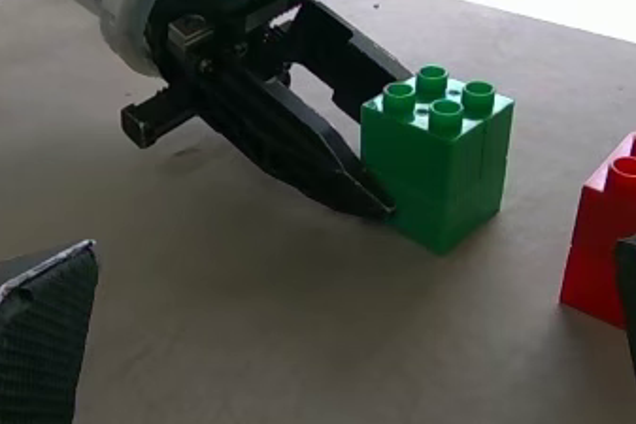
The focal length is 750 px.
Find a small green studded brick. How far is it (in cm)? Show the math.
Pixel: (433, 130)
Edges: (422, 244), (441, 68)
Size in the image = sqrt((441 - 422)^2 + (244 - 68)^2) = 177 px
Physical size ≈ 5.1 cm
Depth = focal length * physical size / size in the image = 750 * 5.1 / 177 = 21.6 cm
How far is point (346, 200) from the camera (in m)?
0.22
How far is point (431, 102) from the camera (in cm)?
21.4
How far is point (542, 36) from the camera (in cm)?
32.2
